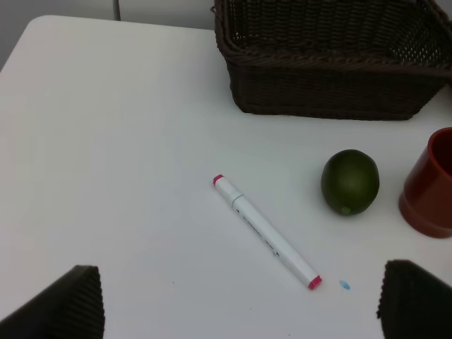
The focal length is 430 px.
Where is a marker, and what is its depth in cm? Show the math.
Pixel: (281, 248)
Edges: (214, 177), (317, 286)
Apparent size = sqrt((317 - 214)^2 + (286 - 177)^2) = 150 px
True size: about 15.9 cm
Distance from the camera = focal length * true size / apparent size = 430 * 15.9 / 150 = 45.6 cm
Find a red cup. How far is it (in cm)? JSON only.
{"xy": [426, 198], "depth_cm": 42.6}
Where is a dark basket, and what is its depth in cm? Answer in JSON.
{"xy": [337, 59], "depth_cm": 46.5}
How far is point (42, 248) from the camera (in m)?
0.415
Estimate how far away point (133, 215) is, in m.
0.450
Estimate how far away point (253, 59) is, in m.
0.459
